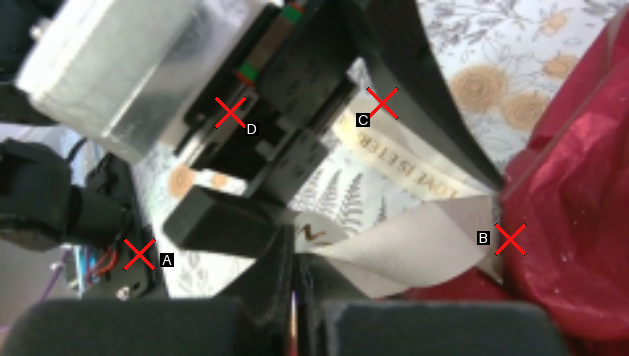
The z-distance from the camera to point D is 0.133 metres.
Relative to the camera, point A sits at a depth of 0.397 metres.
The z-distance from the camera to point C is 0.189 metres.
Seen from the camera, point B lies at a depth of 0.196 metres.
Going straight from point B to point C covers 0.094 metres.
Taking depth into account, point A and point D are 0.325 metres apart.
